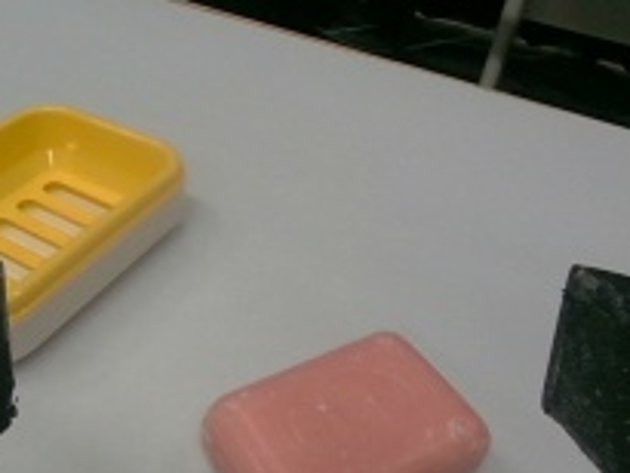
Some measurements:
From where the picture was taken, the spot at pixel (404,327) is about 11.1 inches away.
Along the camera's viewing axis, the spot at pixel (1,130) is 11.5 inches out.
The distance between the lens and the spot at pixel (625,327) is 3.2 inches.
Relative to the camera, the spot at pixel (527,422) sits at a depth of 9.9 inches.
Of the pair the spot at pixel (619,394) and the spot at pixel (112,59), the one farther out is the spot at pixel (112,59).
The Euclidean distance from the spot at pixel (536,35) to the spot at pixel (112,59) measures 67.4 inches.
